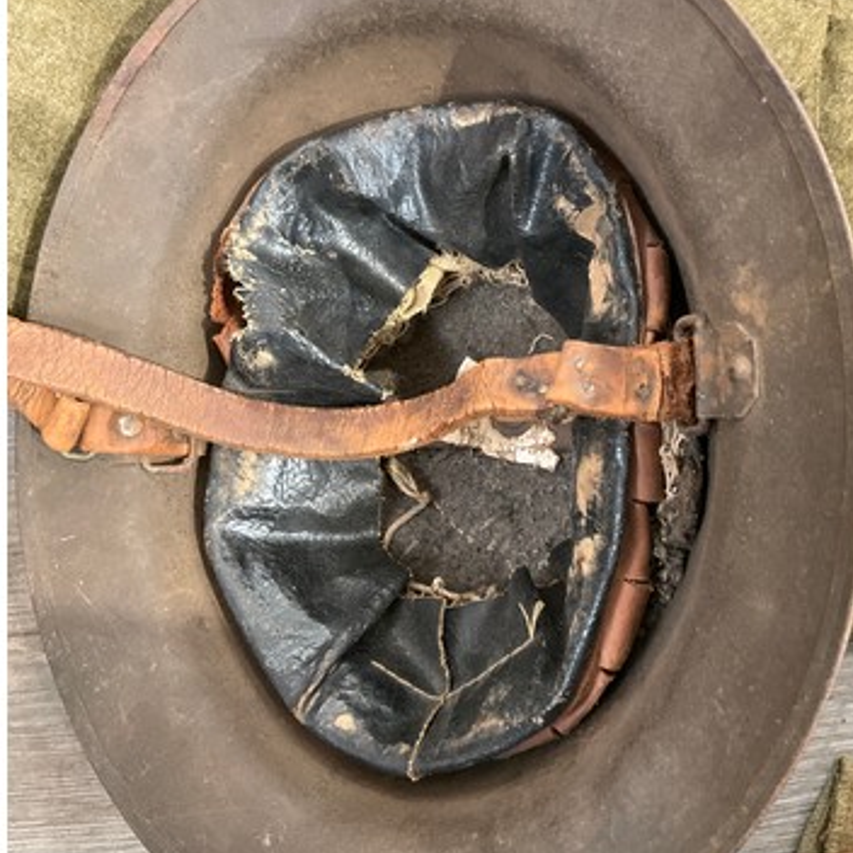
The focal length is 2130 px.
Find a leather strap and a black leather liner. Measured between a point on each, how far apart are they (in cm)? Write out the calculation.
Leather strap: at (323, 432), depth ≈ 64.1 cm
Black leather liner: at (333, 512), depth ≈ 69.6 cm
Difference across the image ≈ 2.8 cm
Depth difference = 69.6 - 64.1 = 5.5 cm
Straight-line distance = √(difference across the image² + depth difference²) = √(2.8² + 5.5²) = 6.2 cm
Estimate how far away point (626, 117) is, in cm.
61.2
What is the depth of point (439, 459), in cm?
73.4
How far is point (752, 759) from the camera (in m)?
0.567
